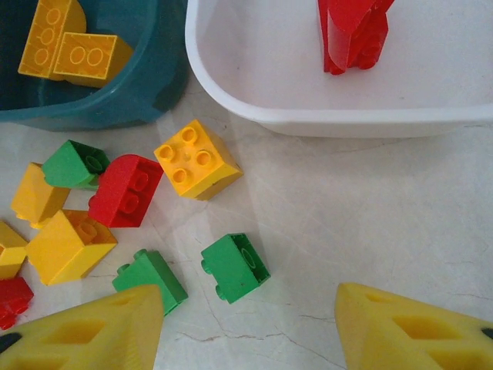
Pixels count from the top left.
Question: Which thirds line would the green brick at (75, 166) have to cross the centre of the frame to reach: right or left?
Answer: Right

Question: If I stand where the camera is, which way do I move my hand to go from the green block at (232, 260) to the green brick at (75, 166), right or left?
Answer: Left

Question: If you average the pixel positions of the red lego at (120, 202) and the yellow brick at (199, 166), is the result to the right or left of the yellow brick at (199, 166)?
Answer: Left

Question: If you guide a person sharing the camera's view toward the red lego at (120, 202) by clock directions, with 12 straight ahead, is it closer to 3 o'clock or 9 o'clock?
Answer: 9 o'clock

